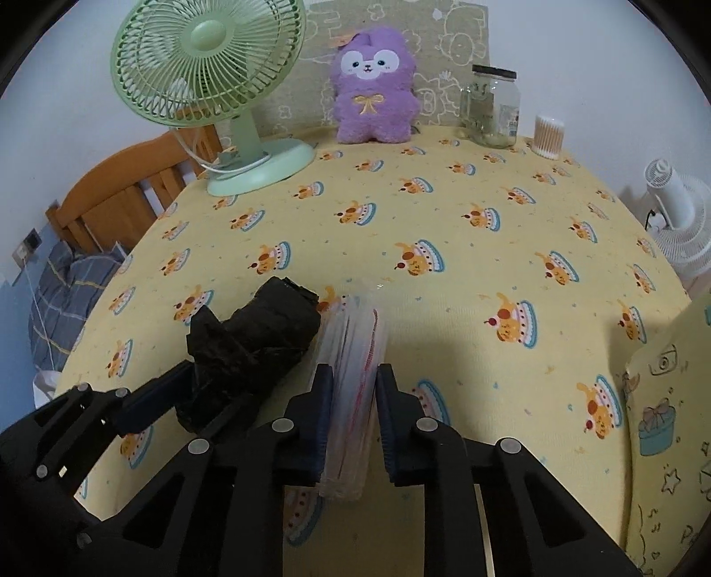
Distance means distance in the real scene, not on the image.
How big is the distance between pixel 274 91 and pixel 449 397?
56.0 cm

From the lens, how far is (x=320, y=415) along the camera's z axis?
3.29 inches

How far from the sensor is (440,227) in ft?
0.705

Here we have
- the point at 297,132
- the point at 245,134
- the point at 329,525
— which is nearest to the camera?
the point at 329,525

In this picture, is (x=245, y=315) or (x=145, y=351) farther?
(x=145, y=351)

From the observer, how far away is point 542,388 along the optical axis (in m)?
0.119

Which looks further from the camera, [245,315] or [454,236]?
[454,236]

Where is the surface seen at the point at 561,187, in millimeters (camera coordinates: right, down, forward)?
(270, -152, 254)

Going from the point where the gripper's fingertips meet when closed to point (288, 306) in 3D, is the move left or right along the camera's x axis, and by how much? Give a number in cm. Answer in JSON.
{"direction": "left", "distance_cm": 3.4}

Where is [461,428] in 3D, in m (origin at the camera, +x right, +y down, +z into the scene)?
(0.052, 0.060, 0.116)

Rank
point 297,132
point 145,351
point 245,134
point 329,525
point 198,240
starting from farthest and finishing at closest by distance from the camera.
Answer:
1. point 297,132
2. point 245,134
3. point 198,240
4. point 145,351
5. point 329,525

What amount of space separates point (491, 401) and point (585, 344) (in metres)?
0.083

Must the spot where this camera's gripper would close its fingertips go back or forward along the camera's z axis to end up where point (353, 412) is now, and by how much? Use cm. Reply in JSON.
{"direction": "back", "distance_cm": 2.3}

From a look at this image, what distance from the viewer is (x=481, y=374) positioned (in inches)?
5.19

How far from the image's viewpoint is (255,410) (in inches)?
4.69

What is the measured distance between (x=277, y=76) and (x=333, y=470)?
35.5 cm

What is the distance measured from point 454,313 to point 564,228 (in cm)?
17.0

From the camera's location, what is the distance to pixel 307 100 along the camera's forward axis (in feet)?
1.335

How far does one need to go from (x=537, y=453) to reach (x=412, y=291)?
12.4 cm

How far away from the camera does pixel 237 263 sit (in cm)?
21.7

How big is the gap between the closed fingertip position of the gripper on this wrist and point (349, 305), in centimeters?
3.6

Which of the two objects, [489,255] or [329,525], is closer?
[329,525]

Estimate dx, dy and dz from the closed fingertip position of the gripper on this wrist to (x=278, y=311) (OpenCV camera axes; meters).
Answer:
(-0.039, -0.033, 0.006)

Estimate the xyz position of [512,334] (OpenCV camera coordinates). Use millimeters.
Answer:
(95, 18, 144)

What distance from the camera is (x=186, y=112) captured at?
0.193 metres

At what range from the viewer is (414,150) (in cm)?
33.6

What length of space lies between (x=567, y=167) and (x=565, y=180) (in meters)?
0.079
